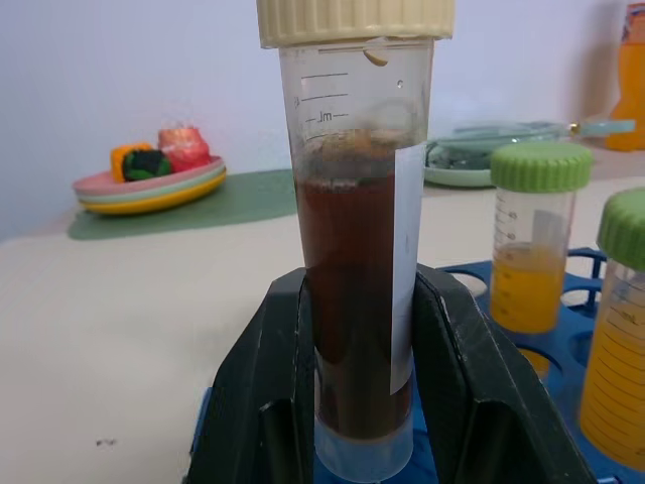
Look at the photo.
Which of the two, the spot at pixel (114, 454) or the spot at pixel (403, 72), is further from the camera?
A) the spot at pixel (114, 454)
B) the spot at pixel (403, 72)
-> A) the spot at pixel (114, 454)
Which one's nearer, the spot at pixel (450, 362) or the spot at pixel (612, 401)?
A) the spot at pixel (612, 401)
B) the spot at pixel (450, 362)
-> B) the spot at pixel (450, 362)
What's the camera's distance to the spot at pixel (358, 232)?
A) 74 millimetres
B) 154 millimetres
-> A) 74 millimetres
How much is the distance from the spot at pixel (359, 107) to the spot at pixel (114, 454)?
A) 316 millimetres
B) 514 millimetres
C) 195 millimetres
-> C) 195 millimetres
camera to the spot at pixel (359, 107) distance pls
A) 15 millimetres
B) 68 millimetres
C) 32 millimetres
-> B) 68 millimetres
